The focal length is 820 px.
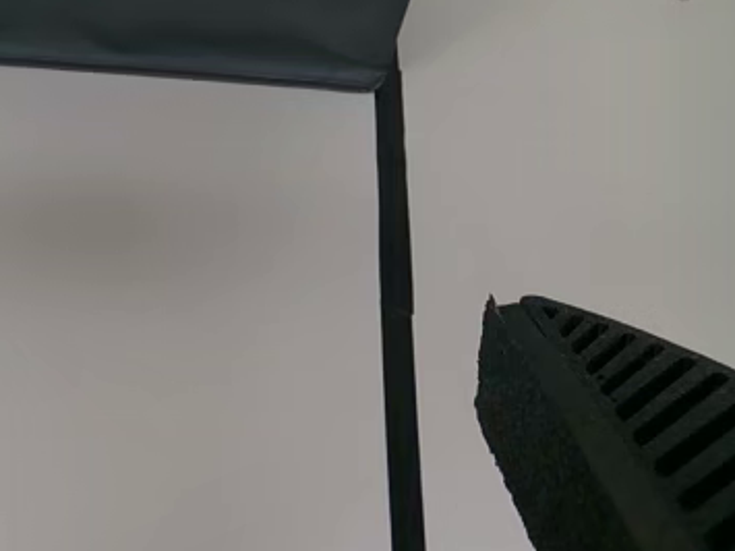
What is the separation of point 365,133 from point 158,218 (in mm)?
146

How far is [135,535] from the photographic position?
0.401 meters

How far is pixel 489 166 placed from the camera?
0.538m

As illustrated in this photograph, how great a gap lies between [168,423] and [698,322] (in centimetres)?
32.2

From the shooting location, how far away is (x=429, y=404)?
46.2 cm

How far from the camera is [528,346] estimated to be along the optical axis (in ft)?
0.339

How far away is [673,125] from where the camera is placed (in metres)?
0.581

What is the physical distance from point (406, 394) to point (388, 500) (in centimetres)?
5.9

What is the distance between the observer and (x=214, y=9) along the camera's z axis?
481 millimetres

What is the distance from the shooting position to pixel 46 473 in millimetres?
405

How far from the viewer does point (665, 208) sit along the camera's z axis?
1.806 ft

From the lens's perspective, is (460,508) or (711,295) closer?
(460,508)

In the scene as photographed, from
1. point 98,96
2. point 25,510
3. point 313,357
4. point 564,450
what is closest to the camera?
point 564,450

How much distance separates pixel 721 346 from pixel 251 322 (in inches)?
11.08

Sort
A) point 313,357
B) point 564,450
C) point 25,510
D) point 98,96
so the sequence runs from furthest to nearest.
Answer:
point 98,96, point 313,357, point 25,510, point 564,450

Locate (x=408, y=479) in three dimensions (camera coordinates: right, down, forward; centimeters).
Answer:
(2.1, 10.9, 44.1)

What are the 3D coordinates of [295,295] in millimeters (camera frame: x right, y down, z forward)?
(-43, 11, 474)

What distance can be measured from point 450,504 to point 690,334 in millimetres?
187

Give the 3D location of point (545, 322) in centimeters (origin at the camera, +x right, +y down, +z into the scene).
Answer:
(2.2, 0.6, 10.8)

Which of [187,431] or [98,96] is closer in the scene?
[187,431]

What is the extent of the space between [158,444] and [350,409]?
10.7 centimetres

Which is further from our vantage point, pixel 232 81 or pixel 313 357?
pixel 232 81

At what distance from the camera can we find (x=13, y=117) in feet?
1.599
